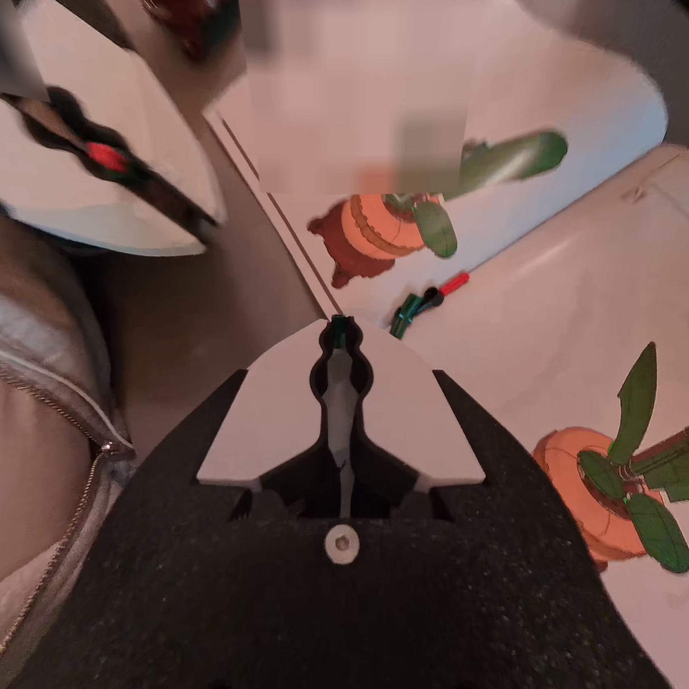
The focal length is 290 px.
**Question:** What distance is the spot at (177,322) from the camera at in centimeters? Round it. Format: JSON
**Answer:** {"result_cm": 20}

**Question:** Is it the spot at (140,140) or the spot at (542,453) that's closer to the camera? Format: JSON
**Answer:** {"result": "spot at (140,140)"}

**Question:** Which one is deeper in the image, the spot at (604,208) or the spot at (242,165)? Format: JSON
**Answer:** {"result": "spot at (242,165)"}

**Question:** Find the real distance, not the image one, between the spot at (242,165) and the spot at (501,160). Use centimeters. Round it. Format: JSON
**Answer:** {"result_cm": 16}

